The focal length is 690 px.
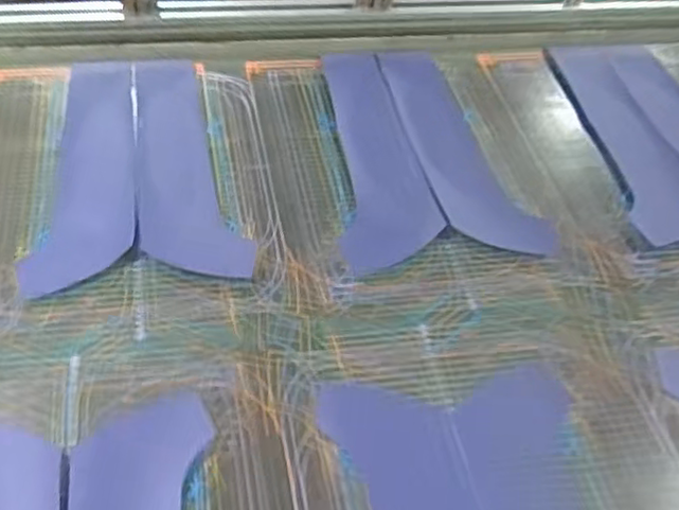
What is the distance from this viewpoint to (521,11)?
1342 millimetres

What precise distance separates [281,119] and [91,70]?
30.7 cm

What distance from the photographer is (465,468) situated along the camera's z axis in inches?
27.94

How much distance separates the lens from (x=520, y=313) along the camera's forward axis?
853 mm

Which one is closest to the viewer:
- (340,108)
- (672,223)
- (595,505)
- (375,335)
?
(595,505)

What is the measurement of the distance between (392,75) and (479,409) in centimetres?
61.3

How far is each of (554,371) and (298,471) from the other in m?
0.324

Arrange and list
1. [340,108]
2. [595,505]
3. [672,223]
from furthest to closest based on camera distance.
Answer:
[340,108], [672,223], [595,505]

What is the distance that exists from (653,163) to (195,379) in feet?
2.547

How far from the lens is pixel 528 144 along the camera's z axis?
1.108 meters

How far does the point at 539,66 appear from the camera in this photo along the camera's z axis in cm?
124.5

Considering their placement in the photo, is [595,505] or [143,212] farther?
[143,212]

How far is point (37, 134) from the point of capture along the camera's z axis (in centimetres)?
96.0

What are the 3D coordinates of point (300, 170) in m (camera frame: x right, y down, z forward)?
(-0.058, -0.120, 0.986)

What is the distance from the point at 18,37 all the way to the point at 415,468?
3.031 ft

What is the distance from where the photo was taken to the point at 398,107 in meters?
1.105

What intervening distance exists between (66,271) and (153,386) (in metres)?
0.196

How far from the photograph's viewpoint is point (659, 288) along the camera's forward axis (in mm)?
913

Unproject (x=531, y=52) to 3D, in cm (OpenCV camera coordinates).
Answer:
(32.9, -35.1, 126.3)

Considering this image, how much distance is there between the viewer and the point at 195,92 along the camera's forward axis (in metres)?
1.068

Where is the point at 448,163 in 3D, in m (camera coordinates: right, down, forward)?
(0.156, -0.132, 1.037)

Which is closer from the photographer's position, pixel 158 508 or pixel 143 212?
pixel 158 508

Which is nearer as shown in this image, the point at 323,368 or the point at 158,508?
the point at 158,508
